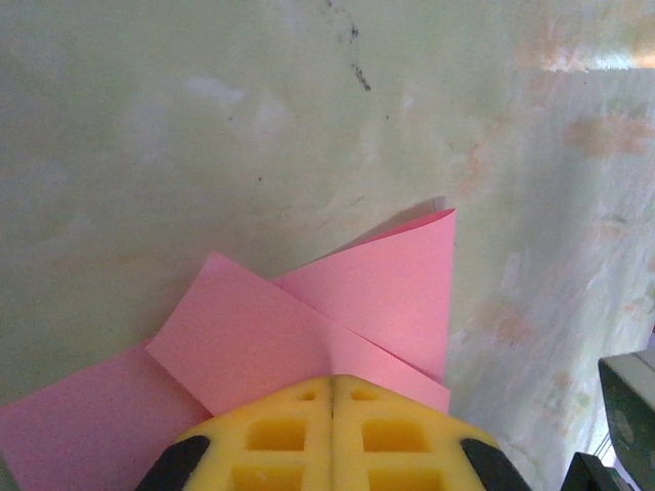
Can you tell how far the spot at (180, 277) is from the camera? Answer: 0.062 m
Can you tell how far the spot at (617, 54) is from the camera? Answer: 0.168 m
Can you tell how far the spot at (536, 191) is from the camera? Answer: 0.148 m
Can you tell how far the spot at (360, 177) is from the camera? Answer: 0.083 m
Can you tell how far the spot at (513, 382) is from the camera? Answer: 0.188 m
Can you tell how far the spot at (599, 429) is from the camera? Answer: 0.434 m
